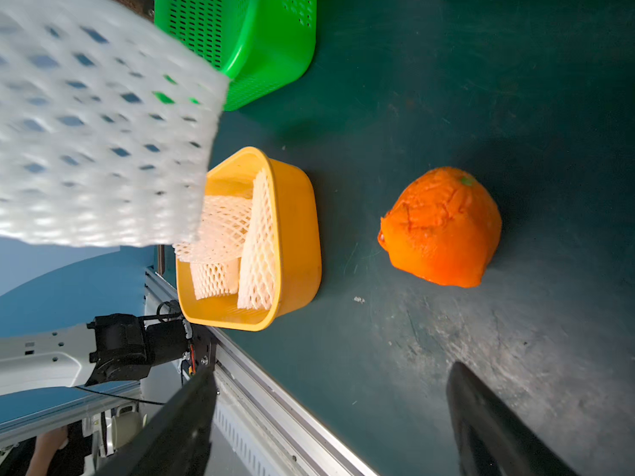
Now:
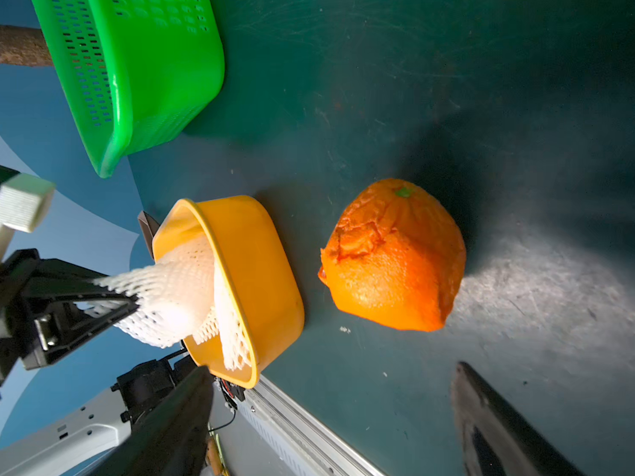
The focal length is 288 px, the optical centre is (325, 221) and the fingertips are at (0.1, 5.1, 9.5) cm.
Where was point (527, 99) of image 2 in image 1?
[569, 117]
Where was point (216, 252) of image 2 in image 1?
[273, 194]
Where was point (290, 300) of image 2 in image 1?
[314, 262]
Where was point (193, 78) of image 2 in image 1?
[283, 61]
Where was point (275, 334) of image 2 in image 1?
[297, 287]
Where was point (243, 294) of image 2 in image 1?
[284, 240]
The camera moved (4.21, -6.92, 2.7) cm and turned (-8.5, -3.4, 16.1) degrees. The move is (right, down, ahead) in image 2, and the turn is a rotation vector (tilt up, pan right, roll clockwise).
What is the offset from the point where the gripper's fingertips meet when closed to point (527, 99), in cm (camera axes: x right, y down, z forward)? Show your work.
Match in image 1: (569, 117)
Lens distortion: small
With the camera's turn undone = (569, 117) rotated by (8.5, 3.4, -16.1) degrees = (573, -20)
Disparity in y = -20 - 99 = -119 px
Pixels from centre = -20 - 221 = -241 px
Depth = (focal length * move down - pixels from centre * move ahead) / disparity = (288 * (-6.92) - (-241) * 2.7) / (-119) = (-1992.96 - (-650.7)) / (-119) = -1342.26 / (-119) = 11.3 cm
Right of the camera: about 7.9 cm
Down from the camera: about -4.4 cm
Offset = (right, down, depth) - fingertips = (7.9, -4.4, 11.3) - (0.1, 5.1, 9.5) = (7.8, -9.5, 1.8) cm
Between the fingers? no
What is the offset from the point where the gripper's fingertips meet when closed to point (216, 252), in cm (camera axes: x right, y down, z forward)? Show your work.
Match in image 1: (273, 194)
Lens distortion: small
With the camera's turn undone = (273, 194) rotated by (8.5, 3.4, -16.1) degrees = (278, 164)
Disparity in y = 164 - 252 = -88 px
Pixels from centre = 164 - 221 = -57 px
Depth = (focal length * move down - pixels from centre * move ahead) / disparity = (288 * (-6.92) - (-57) * 2.7) / (-88) = (-1992.96 - (-153.9)) / (-88) = -1839.06 / (-88) = 20.9 cm
Right of the camera = (x - centre x) * depth / focal length = (216 - 325) * 20.9 / 288 = -7.9 cm
Down from the camera = (y - centre y) * depth / focal length = (252 - 221) * 20.9 / 288 = 2.2 cm
Offset = (right, down, depth) - fingertips = (-7.9, 2.2, 20.9) - (0.1, 5.1, 9.5) = (-8.0, -2.9, 11.4) cm
Between the fingers? no
